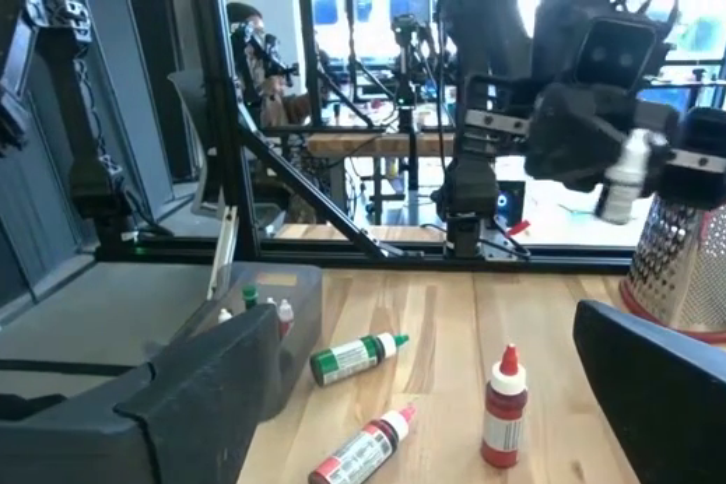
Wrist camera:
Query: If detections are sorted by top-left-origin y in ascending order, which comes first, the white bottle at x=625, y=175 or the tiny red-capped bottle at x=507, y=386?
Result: The white bottle
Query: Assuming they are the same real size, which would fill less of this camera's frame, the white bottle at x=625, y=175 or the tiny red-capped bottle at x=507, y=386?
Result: The tiny red-capped bottle
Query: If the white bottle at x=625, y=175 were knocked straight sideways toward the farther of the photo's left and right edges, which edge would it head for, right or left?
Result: Left
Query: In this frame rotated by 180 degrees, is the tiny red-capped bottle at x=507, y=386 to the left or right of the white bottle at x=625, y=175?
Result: Right
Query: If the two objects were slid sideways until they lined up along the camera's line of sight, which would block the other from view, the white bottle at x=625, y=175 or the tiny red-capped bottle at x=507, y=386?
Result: The white bottle
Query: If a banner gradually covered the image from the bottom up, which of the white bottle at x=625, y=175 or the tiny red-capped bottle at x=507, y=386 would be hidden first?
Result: The tiny red-capped bottle
